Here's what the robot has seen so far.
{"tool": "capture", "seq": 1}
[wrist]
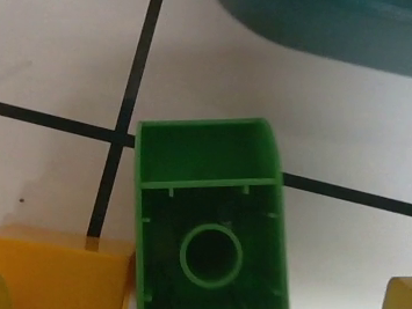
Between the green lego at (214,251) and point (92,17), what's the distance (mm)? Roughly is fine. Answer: About 84 millimetres
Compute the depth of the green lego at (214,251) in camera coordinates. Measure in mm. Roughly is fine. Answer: About 104 millimetres
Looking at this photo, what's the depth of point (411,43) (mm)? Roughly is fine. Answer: About 105 millimetres
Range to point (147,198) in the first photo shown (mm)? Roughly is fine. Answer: About 101 millimetres
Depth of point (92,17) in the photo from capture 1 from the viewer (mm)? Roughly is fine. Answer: About 142 millimetres
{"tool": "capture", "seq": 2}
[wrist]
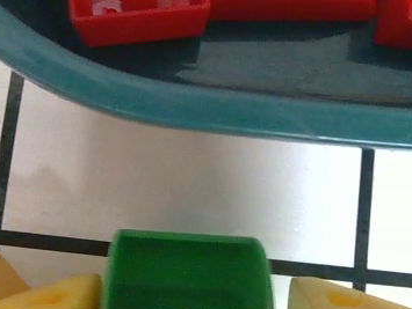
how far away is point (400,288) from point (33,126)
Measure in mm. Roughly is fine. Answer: About 110 millimetres
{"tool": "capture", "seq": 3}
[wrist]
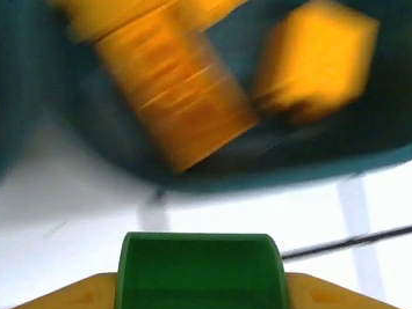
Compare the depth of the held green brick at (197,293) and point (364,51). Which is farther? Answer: Point (364,51)
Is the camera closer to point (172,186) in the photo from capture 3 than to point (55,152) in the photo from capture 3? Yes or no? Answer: Yes
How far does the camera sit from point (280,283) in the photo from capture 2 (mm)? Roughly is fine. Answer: About 126 millimetres
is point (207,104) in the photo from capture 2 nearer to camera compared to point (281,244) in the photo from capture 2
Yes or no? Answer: Yes
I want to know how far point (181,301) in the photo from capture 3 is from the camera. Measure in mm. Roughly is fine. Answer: About 89 millimetres
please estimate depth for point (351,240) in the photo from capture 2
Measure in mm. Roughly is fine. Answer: About 129 millimetres
